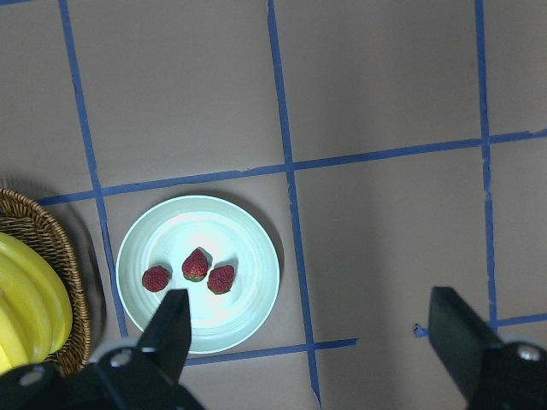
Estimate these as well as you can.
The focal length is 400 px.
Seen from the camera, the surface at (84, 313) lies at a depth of 18.6 in.
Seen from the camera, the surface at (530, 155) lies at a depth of 19.1 in.
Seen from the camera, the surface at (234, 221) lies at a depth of 19.0 in.
